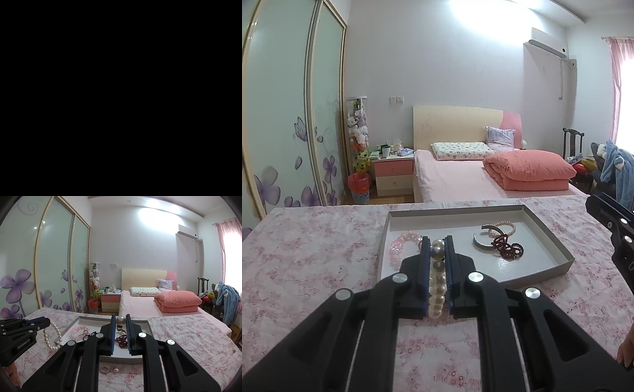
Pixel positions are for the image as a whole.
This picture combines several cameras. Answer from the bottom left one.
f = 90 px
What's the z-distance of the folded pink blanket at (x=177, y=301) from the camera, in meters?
I'd say 1.102 m.
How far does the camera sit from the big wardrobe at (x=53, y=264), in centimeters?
The big wardrobe at (x=53, y=264) sits about 103.0 cm away.
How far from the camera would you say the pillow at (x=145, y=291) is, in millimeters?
Depth: 1967 mm.
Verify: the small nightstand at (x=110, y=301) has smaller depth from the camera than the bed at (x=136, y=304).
nope
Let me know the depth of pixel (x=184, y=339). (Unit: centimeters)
27.4 cm.
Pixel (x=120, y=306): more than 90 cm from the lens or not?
yep
